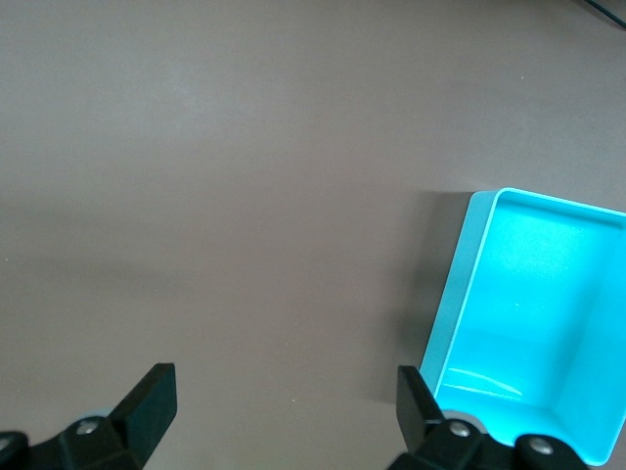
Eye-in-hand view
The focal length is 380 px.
The camera's distance to the spot at (163, 108) comes out to 53 centimeters.
Of the spot at (462, 275) and the spot at (225, 372), the more remote from the camera is the spot at (225, 372).
In camera coordinates, the spot at (468, 321) has a depth of 57 centimeters.
The spot at (560, 281) has a depth from the camera of 55 centimeters.
The spot at (376, 16) is at a depth of 50 centimeters.
